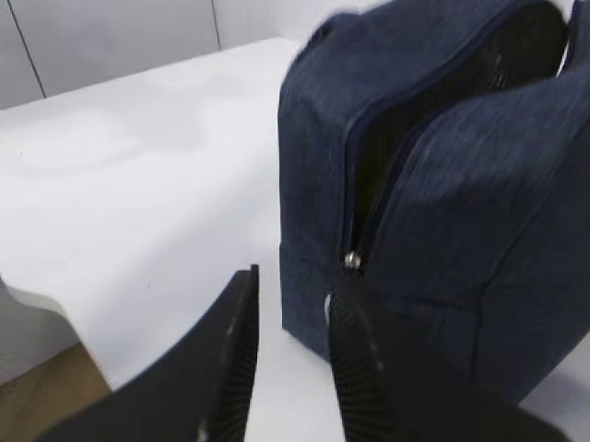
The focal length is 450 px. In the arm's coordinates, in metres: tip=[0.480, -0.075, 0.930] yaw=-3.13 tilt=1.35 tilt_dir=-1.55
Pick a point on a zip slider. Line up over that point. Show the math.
Zip slider: at (352, 261)
Spot straight below the gripper: below the image
Gap right in the image: about 0.027 m
Gap up in the image: about 0.058 m
Image right, in the arm's axes = (cos(yaw), sin(yaw)) = (cos(-3.13), sin(-3.13)) = (-1.000, -0.012)
Image up, in the arm's axes = (-sin(yaw), cos(yaw)) = (0.012, -1.000)
Move = gap right * image right + gap up * image up = 0.027 * (-1.000, -0.012) + 0.058 * (0.012, -1.000) = (-0.026, -0.058) m
New position = tip + move = (0.480, -0.075) + (-0.026, -0.058) = (0.454, -0.133) m
Distance to move = sqrt((-0.026)^2 + (-0.058)^2) = 0.064 m
Lined up already (within 0.02 m)? 0.064 >= 0.02, so no
